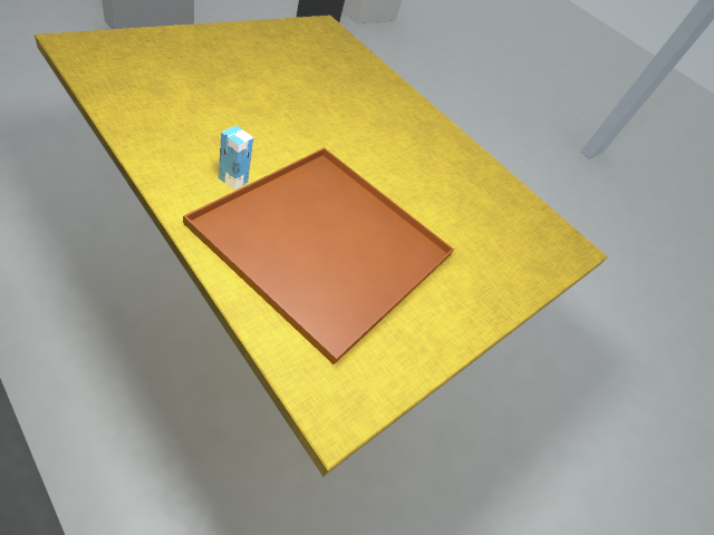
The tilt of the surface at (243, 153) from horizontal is 90 deg.
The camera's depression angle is 48 deg.
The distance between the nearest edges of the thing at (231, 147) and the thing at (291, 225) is 1.4 cm.
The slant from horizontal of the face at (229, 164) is 90 deg.
